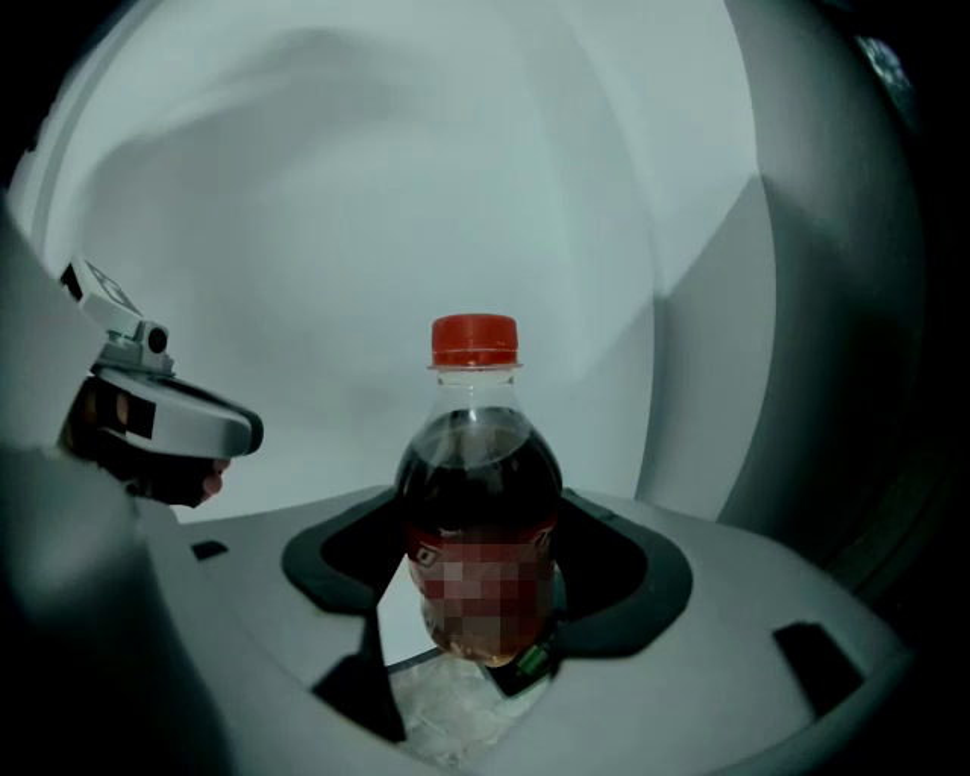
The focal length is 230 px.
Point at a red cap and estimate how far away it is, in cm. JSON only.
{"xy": [463, 340], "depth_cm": 6.6}
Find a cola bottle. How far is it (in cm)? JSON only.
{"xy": [479, 481], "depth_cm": 5.9}
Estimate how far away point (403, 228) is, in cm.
24.3
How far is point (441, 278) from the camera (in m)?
0.281
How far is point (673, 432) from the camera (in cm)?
35.5
